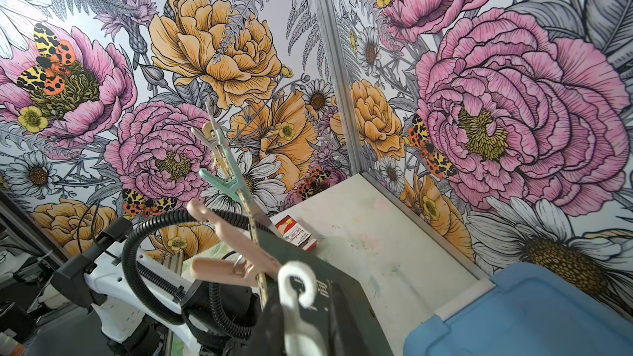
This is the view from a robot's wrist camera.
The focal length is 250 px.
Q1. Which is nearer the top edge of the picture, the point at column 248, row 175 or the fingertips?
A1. The point at column 248, row 175

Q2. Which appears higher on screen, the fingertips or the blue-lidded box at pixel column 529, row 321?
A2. The fingertips

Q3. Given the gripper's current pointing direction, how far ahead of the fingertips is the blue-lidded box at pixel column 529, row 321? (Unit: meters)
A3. 0.131 m

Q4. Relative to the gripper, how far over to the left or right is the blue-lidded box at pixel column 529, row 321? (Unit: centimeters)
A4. Right: 28.2 cm

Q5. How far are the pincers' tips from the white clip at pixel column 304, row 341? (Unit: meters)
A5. 0.016 m

